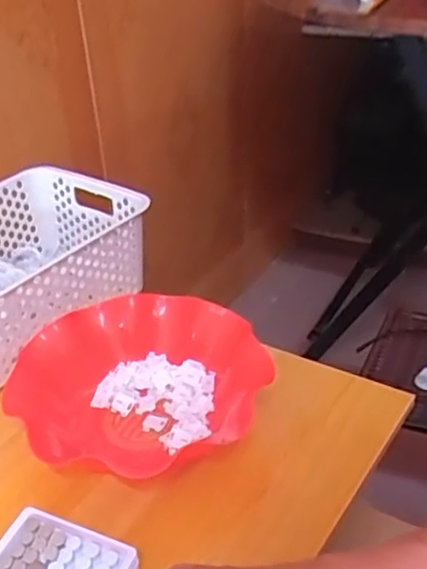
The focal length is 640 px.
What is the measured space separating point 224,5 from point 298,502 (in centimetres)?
99.9

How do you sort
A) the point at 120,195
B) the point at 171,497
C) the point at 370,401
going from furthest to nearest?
the point at 120,195 → the point at 370,401 → the point at 171,497

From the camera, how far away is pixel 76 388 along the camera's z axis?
605mm

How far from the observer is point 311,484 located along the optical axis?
51.8 cm

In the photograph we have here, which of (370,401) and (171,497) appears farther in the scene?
(370,401)

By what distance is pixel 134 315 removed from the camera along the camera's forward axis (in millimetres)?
650

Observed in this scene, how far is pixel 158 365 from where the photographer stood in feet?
2.078

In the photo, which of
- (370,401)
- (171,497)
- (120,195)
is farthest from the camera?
(120,195)

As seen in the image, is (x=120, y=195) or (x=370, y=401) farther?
(x=120, y=195)

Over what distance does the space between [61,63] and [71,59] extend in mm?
17

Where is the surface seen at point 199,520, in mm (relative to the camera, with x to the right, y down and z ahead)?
(-11, 193, 497)

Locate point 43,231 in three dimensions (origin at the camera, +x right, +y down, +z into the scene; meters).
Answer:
(-0.231, -0.069, 0.858)

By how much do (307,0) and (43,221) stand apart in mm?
463

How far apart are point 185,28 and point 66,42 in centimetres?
41.0

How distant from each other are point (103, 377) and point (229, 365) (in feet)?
0.416

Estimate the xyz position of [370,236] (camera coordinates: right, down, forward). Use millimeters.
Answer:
(421, -119, 1848)

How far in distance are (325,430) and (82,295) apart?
310 millimetres

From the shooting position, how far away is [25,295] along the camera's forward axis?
24.40 inches

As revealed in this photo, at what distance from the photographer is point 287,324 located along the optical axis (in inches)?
68.06

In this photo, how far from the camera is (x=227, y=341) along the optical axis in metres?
0.616

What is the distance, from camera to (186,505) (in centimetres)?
50.2

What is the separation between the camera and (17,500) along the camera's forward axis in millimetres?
510
